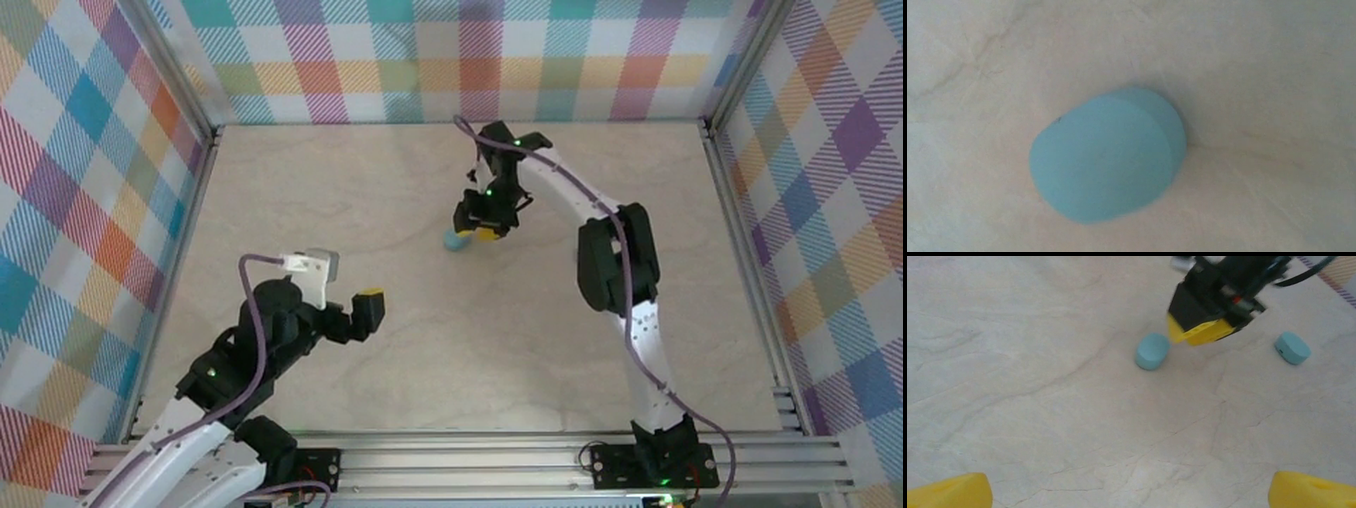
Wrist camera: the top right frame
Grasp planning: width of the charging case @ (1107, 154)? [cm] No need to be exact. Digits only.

4

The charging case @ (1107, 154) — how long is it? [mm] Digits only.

59

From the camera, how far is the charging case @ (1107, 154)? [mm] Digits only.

98

